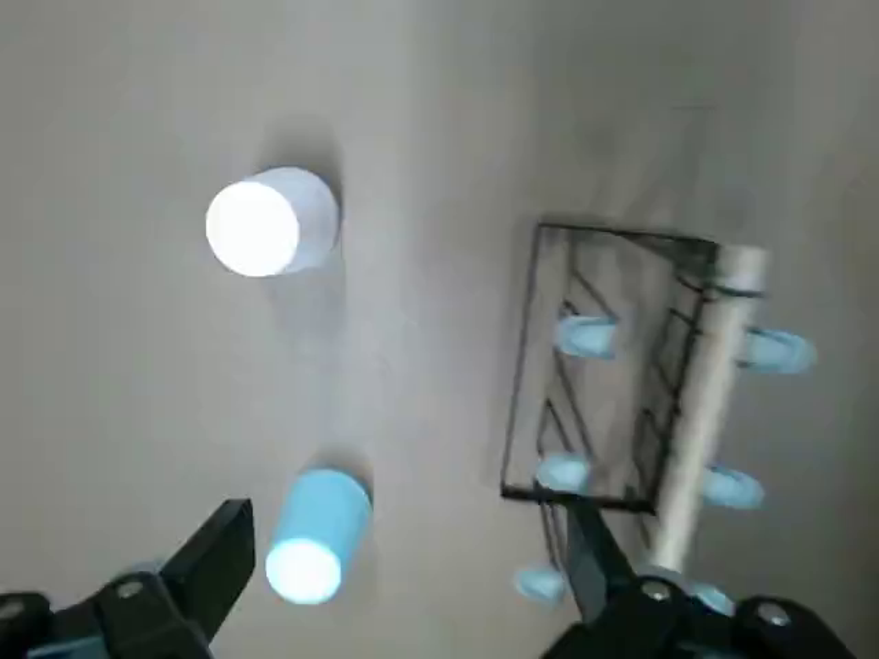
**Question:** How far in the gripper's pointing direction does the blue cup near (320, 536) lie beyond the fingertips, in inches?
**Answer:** Around 8.5 inches.

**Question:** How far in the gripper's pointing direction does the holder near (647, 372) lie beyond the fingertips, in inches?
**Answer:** Around 10.9 inches.

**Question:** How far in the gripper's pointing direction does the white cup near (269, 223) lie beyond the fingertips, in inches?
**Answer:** Around 7.1 inches.

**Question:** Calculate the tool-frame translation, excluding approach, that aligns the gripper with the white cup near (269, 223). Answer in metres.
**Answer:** Left: 0.100 metres and up: 0.098 metres.

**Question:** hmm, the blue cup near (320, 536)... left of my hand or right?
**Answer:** Left.

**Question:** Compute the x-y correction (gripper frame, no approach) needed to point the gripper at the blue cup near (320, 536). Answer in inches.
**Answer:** Left: 3.3 inches and down: 4.8 inches.

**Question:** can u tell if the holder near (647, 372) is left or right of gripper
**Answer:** Right.

